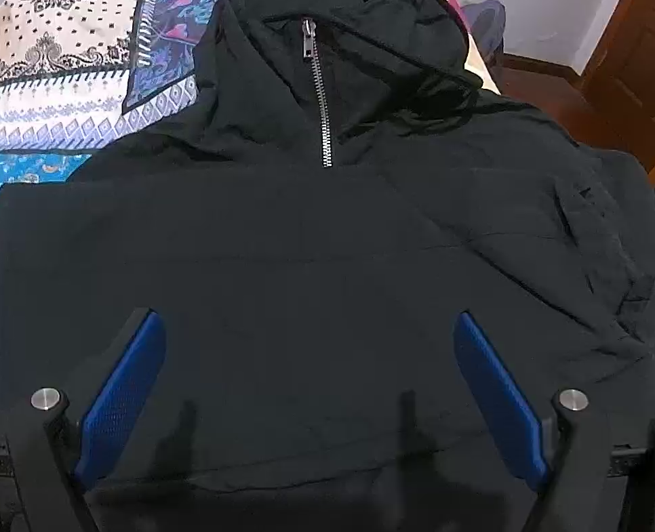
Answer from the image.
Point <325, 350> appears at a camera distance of 20.4 centimeters.
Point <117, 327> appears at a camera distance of 21.2 centimeters.
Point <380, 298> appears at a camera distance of 22.6 centimeters.
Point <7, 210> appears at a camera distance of 25.4 centimeters.
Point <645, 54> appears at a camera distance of 134.0 centimeters.
